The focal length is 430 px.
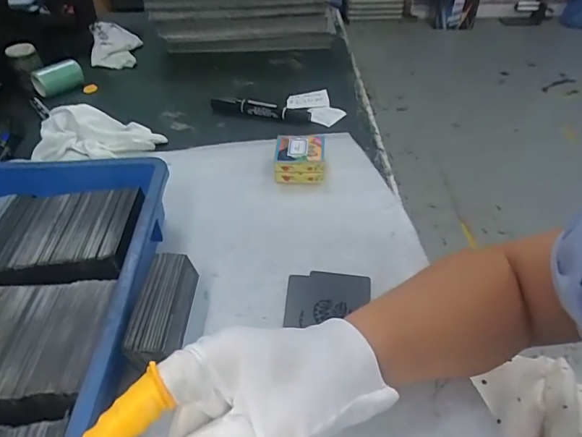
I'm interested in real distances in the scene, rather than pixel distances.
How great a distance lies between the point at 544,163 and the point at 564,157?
0.089m

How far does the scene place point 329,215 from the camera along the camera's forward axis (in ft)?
1.444

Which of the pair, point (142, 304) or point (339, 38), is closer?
point (142, 304)

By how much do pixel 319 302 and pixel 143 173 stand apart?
0.198 m

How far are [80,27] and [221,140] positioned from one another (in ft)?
1.408

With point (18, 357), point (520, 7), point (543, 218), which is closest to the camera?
point (18, 357)

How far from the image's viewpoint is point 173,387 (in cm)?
19.0

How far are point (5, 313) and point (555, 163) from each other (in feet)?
5.945

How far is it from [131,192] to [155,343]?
5.95 inches

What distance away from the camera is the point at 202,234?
421 millimetres

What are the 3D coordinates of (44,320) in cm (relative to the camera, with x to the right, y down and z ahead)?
(-16.5, 6.9, 29.0)

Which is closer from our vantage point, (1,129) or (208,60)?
(1,129)

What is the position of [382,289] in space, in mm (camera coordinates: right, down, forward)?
(80, 62, 381)

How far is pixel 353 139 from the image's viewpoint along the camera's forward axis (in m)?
0.538

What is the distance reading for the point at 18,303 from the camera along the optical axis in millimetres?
302

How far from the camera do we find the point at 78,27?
76.9 centimetres

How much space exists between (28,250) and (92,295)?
80 mm

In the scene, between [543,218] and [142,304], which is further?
[543,218]

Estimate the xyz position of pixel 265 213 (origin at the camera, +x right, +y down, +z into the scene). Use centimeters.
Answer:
(-2.6, -0.5, 44.5)

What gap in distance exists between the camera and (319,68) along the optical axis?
0.732 m

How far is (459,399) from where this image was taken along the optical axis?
12.03 inches

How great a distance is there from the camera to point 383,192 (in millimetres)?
463

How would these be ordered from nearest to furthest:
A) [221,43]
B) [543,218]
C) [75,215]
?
[75,215] → [221,43] → [543,218]
